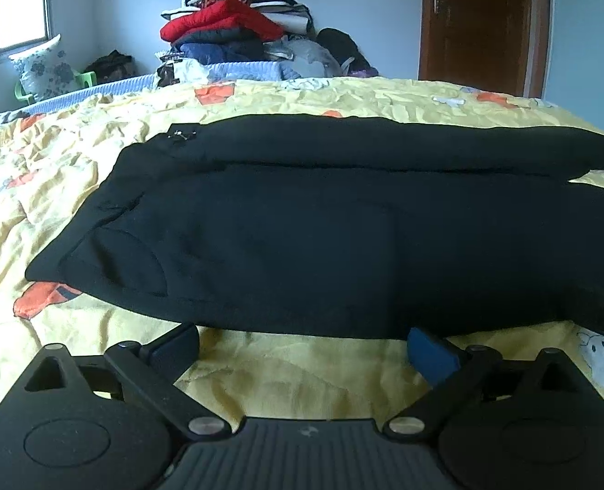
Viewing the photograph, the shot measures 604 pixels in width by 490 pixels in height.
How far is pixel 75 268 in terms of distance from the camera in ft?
0.62

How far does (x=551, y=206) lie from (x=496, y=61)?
2.58m

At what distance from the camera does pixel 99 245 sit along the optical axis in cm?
20.4

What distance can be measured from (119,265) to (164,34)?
7.011 feet

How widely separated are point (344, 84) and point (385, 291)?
0.58 metres

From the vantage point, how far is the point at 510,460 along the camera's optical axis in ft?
0.14

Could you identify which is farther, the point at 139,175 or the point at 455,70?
the point at 455,70

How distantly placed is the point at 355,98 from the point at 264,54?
1.52 meters

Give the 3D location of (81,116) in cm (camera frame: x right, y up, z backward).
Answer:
(-45.0, 26.3, -55.4)

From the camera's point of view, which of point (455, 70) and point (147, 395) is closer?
point (147, 395)

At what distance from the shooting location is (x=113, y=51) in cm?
220.7

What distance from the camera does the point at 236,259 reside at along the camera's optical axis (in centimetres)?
19.1

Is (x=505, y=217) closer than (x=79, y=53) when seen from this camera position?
Yes

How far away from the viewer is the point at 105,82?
2.05 metres

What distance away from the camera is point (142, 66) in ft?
7.60

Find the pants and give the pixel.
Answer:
(335,237)

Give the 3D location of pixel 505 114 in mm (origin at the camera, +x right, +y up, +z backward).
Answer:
(347, 225, -479)

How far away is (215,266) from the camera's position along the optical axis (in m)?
0.19

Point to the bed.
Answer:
(61, 196)
